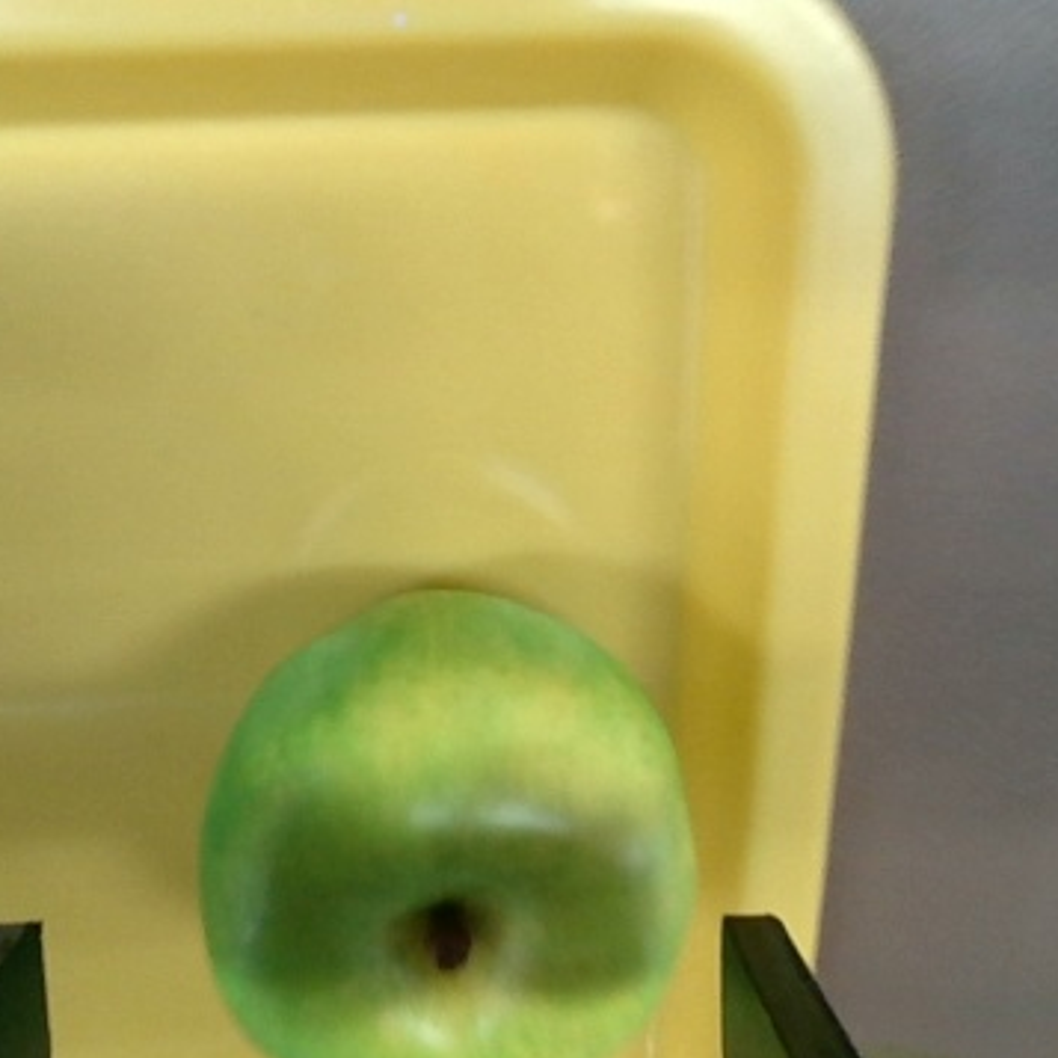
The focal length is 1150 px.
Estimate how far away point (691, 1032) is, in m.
0.23
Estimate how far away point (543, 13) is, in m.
0.16
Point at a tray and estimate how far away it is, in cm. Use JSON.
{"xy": [22, 327], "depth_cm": 19.9}
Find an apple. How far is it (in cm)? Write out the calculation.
Pixel: (448, 866)
Endpoints: (217, 774), (686, 930)
Size in the image = sqrt((686 - 217)^2 + (930 - 774)^2) = 494 px
Physical size ≈ 7.3 cm
Distance = focal length * physical size / size in the image = 1150 * 7.3 / 494 = 17.0 cm
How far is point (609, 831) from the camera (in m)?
0.16
